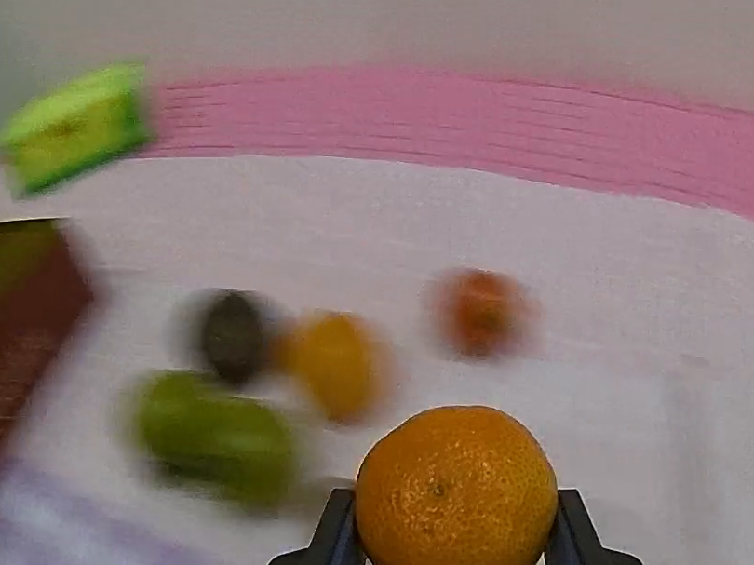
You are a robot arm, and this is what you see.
Q: Someone says the orange dimpled mandarin @ [457, 506] is farther from the camera than the red-orange fruit @ [480, 311]. Are they right?
A: no
Q: To set a cup at the far right of the pair in the image, next to which object should it go, the red-orange fruit @ [480, 311] or the yellow-orange fruit @ [335, 363]?
A: the red-orange fruit
Q: If a ripple spread out evenly in all directions from the camera, which object would it pass second, the orange dimpled mandarin @ [457, 506] or the dark fruit @ [233, 335]?
A: the dark fruit
Q: If this photo were rotated 90 degrees counterclockwise, would the dark fruit @ [233, 335] end up above or below the orange dimpled mandarin @ [457, 506]?
A: below
Q: If the photo were cut vertically halfway between the dark fruit @ [233, 335] and the red-orange fruit @ [480, 311], would the dark fruit @ [233, 335] be on the left or right piece?
A: left
